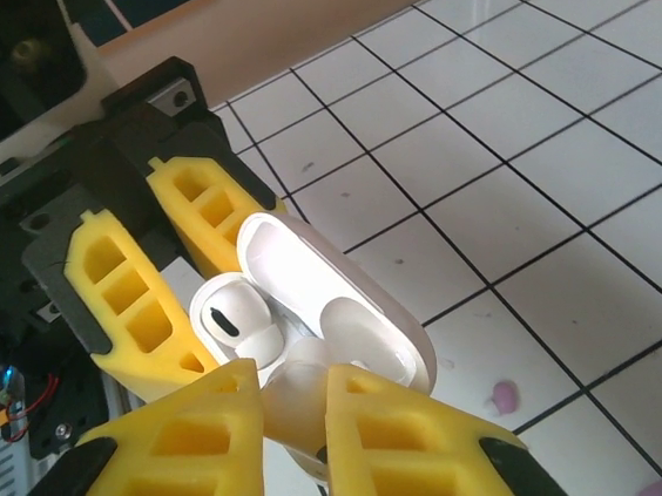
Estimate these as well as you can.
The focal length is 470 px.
Which direction along each gripper axis, and how far, to get the fingertips on the white earbud?
Answer: 0.6 inches to the left, then 0.1 inches up, then 0.8 inches forward
